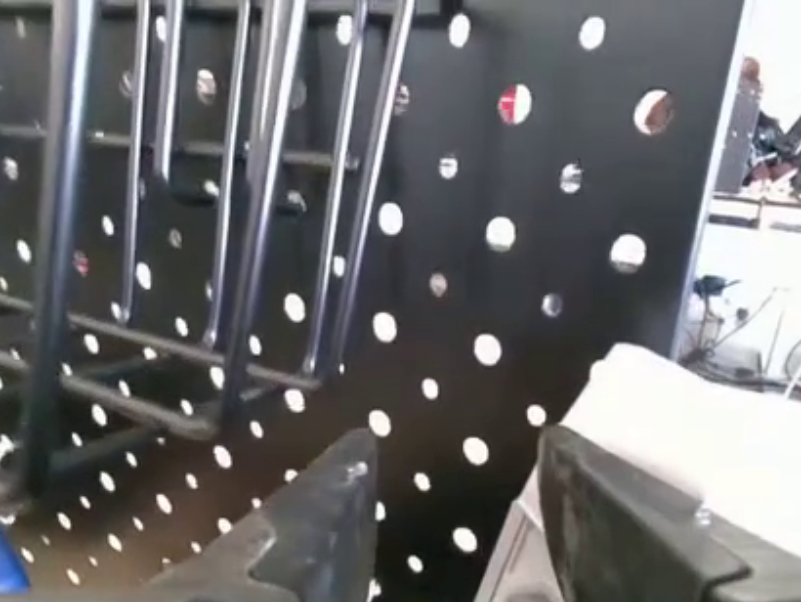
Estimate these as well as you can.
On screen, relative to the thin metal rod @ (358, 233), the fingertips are lower.
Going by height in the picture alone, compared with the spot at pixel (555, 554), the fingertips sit higher.
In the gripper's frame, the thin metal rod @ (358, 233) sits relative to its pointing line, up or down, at 30 millimetres up.
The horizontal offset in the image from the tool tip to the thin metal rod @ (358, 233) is 20 millimetres to the left.
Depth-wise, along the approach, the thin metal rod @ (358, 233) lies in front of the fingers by 49 millimetres.
